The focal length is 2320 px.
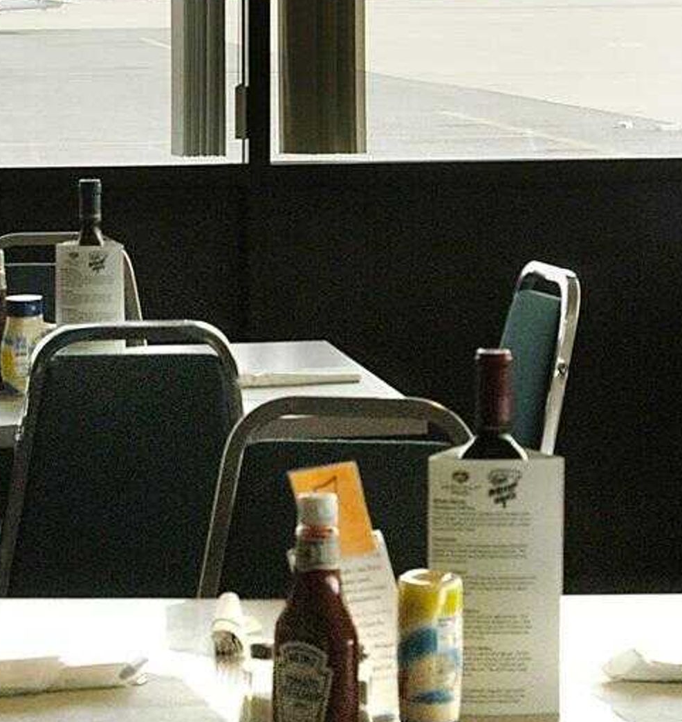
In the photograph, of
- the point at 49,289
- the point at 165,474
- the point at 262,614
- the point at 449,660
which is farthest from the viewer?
the point at 49,289

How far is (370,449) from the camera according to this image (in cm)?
270

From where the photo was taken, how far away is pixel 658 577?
18.4ft

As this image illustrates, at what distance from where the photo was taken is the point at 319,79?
5.41m

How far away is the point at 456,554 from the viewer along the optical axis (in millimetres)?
2015

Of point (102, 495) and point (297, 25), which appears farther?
point (297, 25)

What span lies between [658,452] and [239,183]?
1.19 meters

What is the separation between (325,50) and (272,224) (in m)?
0.43

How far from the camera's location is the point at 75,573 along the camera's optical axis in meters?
3.37

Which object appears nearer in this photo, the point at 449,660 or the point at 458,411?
the point at 449,660

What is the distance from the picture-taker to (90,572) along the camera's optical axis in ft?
11.1

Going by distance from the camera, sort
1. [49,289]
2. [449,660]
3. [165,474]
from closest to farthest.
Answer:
[449,660] < [165,474] < [49,289]

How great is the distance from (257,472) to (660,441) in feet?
9.84

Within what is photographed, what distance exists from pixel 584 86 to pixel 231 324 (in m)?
1.02

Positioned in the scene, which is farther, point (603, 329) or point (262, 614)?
point (603, 329)

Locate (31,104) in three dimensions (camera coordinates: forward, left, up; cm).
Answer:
(535, 72, 59)

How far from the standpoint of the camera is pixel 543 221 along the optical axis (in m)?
5.48

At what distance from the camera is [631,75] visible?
18.2 feet

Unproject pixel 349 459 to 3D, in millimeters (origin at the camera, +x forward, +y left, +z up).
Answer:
(2688, -10, -113)

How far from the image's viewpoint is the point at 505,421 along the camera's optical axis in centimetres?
198

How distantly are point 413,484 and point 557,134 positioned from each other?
9.60 feet

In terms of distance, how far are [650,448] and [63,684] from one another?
3.63 meters

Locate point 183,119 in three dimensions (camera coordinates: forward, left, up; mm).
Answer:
(5407, 368, 565)
